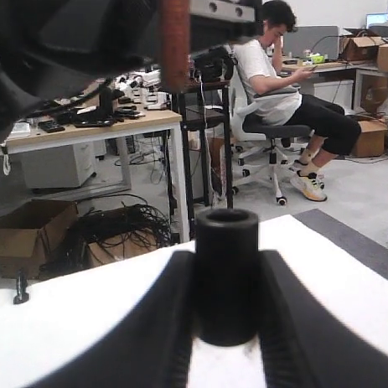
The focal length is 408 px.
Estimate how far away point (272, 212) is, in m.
2.65
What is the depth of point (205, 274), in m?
0.11
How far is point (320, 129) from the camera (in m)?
2.69
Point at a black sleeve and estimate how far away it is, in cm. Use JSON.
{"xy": [226, 238], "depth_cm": 10.6}
